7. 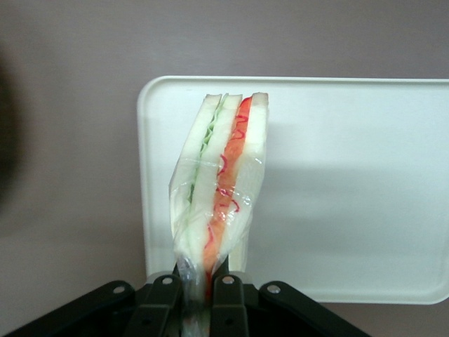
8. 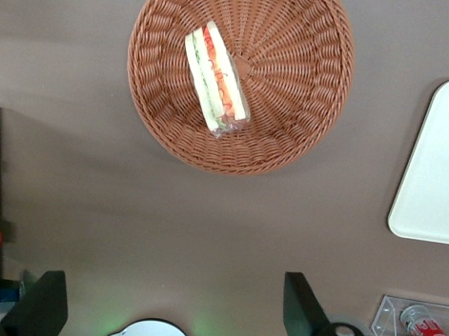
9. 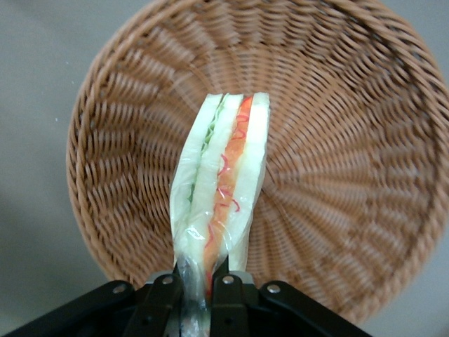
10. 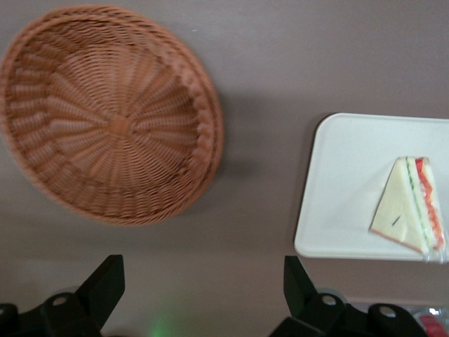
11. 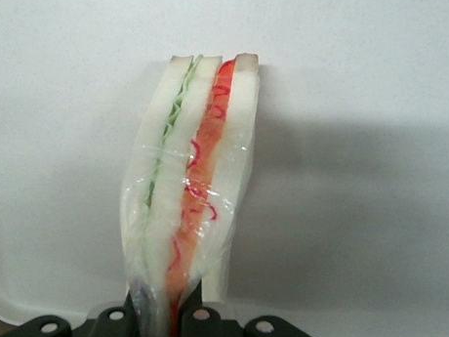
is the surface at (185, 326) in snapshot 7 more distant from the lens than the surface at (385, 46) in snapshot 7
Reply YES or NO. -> NO
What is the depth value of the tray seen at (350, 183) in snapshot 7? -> 31.4 centimetres
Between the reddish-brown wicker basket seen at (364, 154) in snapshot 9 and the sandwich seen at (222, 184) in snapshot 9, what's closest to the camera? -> the sandwich
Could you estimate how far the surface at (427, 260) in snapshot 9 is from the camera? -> 20.7 centimetres
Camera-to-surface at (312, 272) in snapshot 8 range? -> 66.9 centimetres
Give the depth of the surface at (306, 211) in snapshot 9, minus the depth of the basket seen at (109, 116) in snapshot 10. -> -14.0 centimetres
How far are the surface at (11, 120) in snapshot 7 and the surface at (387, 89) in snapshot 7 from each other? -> 42.2 centimetres
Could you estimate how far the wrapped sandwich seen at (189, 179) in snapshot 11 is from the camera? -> 16.3 centimetres
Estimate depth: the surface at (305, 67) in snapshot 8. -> 51.9 centimetres
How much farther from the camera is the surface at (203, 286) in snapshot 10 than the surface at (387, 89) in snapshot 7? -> 25.3 centimetres
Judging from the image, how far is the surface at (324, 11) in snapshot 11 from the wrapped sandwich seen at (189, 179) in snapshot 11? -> 11.9 centimetres
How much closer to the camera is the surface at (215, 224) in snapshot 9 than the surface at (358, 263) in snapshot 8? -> 52.2 centimetres
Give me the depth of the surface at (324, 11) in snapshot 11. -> 20.4 centimetres
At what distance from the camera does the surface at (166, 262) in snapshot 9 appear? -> 25.7 centimetres
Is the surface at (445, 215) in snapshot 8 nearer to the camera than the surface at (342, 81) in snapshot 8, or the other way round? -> the surface at (342, 81) in snapshot 8
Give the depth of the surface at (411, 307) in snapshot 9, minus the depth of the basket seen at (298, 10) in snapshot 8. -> -20.6 centimetres
